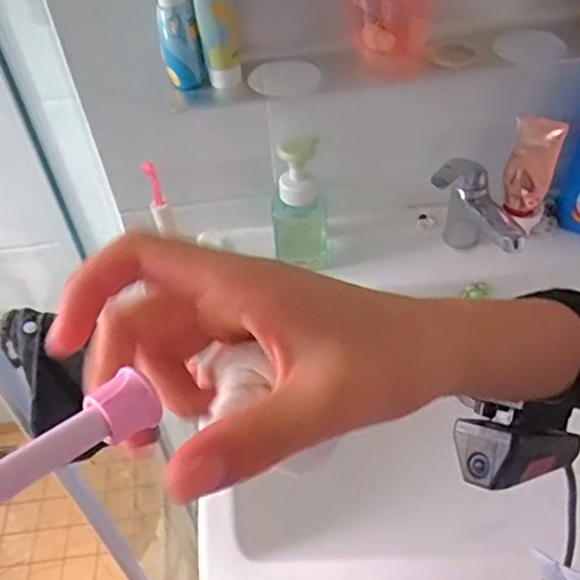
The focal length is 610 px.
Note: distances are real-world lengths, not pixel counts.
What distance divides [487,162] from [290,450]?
706mm

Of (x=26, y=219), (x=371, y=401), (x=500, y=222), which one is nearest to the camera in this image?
(x=371, y=401)

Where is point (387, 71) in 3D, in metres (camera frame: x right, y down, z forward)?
(0.108, -0.242, 0.679)

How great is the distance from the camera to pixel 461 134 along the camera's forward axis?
2.488 feet

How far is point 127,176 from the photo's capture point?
807 mm

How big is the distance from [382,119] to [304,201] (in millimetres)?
136

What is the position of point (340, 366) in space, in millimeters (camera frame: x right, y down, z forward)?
(16, 24, 191)

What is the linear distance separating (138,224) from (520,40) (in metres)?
0.534

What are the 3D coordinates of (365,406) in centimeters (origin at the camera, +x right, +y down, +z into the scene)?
(2.4, 3.7, 19.4)

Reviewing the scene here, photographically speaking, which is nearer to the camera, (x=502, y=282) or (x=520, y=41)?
(x=520, y=41)

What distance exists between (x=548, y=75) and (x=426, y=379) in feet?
1.910

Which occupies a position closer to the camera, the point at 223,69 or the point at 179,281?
the point at 179,281

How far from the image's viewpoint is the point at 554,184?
0.820m

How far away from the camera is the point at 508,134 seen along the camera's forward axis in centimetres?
77.4

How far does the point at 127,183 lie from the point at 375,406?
684 millimetres

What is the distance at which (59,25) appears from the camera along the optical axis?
2.123 feet

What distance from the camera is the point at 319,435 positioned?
183mm

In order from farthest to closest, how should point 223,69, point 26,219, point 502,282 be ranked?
point 26,219 > point 502,282 > point 223,69

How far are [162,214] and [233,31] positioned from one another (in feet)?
0.722

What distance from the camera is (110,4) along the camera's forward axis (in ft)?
2.080

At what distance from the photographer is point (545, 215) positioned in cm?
84.3

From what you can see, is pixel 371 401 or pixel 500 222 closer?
pixel 371 401

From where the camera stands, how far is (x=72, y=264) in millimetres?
733
